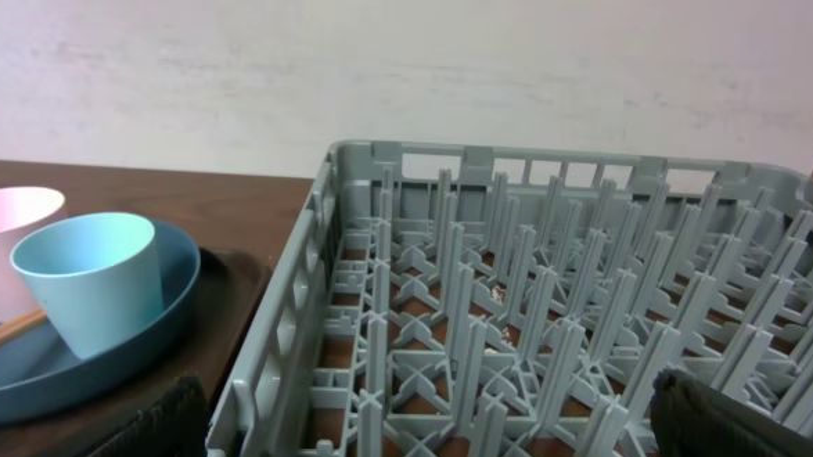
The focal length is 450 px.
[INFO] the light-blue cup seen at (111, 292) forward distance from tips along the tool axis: 0.16 meters.
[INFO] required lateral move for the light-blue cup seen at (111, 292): Left.
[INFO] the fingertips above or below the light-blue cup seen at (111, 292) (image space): Below.
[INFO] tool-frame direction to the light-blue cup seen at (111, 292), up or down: Down.
